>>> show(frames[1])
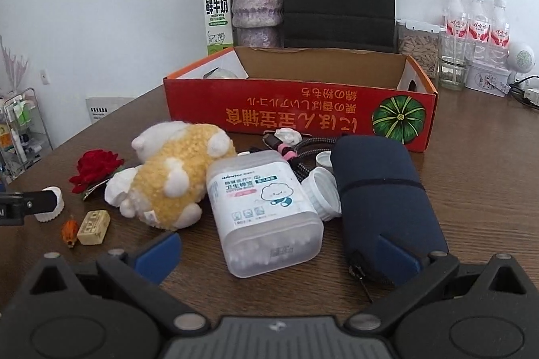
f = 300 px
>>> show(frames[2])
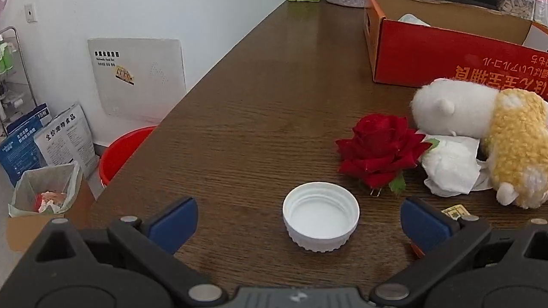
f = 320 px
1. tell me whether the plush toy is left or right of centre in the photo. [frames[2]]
Right
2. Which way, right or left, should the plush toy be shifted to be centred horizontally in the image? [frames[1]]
Right
